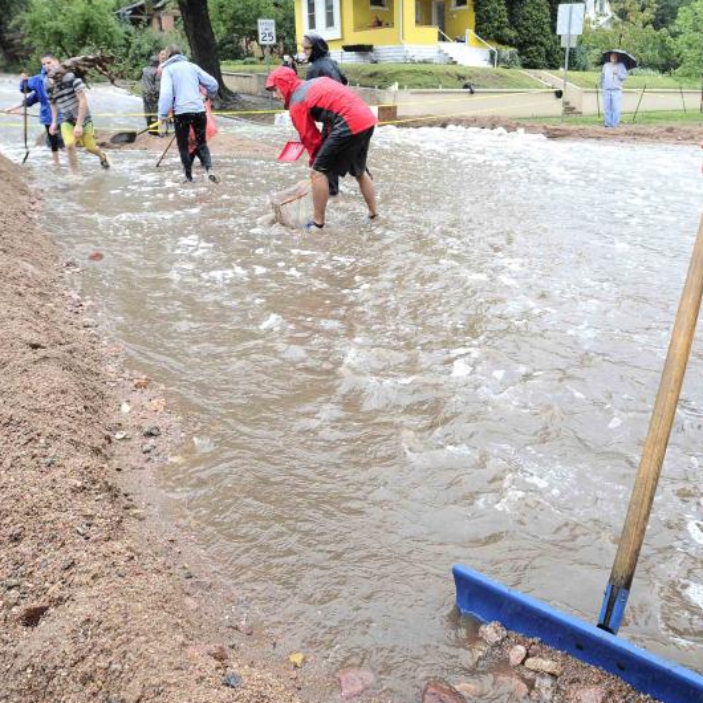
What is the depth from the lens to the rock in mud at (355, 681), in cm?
227.9
